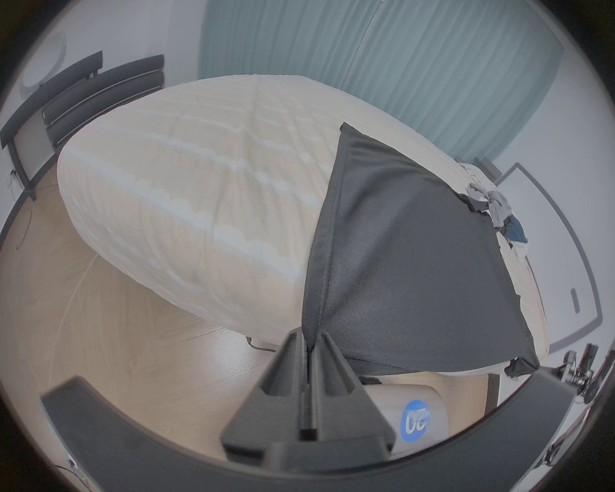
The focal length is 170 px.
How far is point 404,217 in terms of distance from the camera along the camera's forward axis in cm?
18.1

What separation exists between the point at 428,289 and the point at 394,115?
5.675 ft

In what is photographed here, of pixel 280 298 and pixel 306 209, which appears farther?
pixel 306 209

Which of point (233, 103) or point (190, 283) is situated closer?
point (190, 283)

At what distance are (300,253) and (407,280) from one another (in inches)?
4.23

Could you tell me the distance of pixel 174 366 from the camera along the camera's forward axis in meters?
0.316

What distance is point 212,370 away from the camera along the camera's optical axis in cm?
35.1

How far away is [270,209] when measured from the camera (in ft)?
0.471

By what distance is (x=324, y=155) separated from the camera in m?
0.224

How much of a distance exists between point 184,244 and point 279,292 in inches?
3.45

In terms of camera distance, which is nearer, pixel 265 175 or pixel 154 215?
pixel 154 215

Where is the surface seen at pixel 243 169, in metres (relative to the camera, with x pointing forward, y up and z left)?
(0.158, 0.080, 0.066)

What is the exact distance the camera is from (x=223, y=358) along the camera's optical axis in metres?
0.379

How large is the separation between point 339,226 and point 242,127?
20.7cm

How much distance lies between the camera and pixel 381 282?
0.139m

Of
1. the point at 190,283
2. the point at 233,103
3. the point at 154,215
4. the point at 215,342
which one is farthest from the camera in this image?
the point at 215,342

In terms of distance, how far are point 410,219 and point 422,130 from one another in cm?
173.3

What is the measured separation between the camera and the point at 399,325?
0.126m

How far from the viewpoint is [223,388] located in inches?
13.17

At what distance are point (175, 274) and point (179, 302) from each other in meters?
0.092

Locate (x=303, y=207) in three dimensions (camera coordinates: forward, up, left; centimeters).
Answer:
(15.7, 3.8, 0.3)

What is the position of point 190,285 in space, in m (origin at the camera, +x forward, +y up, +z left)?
(0.138, -0.038, 0.112)

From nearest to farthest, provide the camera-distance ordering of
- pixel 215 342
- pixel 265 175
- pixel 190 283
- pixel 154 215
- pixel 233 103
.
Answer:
pixel 154 215 → pixel 190 283 → pixel 265 175 → pixel 233 103 → pixel 215 342
